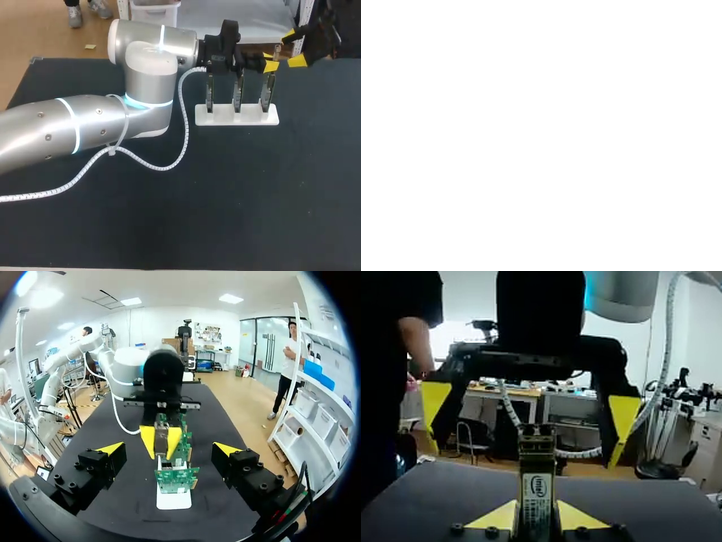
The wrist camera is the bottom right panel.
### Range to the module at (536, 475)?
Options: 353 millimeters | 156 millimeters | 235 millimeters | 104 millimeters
104 millimeters

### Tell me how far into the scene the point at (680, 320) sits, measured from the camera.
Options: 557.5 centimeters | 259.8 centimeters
259.8 centimeters

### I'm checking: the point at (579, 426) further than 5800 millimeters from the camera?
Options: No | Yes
No

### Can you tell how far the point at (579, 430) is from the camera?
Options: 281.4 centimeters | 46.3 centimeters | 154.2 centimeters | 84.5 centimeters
281.4 centimeters

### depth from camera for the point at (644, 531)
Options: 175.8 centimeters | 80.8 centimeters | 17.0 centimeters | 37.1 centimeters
37.1 centimeters

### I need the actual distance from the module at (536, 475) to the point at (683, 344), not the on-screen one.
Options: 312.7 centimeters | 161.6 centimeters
312.7 centimeters

